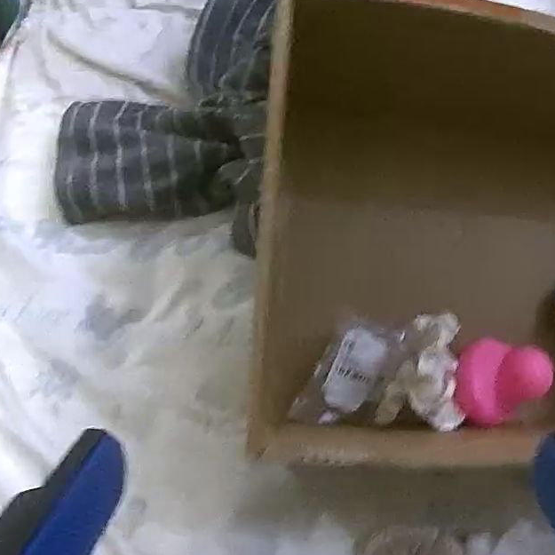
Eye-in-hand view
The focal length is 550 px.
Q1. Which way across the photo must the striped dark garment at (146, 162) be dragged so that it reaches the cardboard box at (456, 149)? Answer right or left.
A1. right

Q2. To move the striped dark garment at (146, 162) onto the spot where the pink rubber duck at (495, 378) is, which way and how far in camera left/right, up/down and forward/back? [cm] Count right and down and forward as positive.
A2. [+19.5, +12.1, -5.2]

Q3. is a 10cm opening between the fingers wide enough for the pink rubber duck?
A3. Yes

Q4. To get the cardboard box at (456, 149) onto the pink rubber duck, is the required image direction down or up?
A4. down

